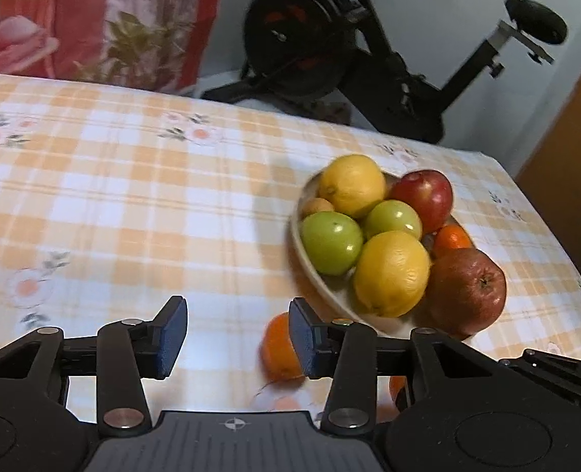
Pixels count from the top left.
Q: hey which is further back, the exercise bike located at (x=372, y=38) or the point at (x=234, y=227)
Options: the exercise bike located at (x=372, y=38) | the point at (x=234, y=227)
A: the exercise bike located at (x=372, y=38)
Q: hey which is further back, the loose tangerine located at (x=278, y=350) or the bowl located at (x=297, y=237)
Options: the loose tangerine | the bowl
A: the bowl
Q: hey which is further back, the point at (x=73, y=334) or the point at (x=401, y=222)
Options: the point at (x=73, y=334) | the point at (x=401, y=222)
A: the point at (x=401, y=222)
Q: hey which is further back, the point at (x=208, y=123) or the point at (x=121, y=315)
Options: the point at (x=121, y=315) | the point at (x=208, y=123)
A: the point at (x=208, y=123)
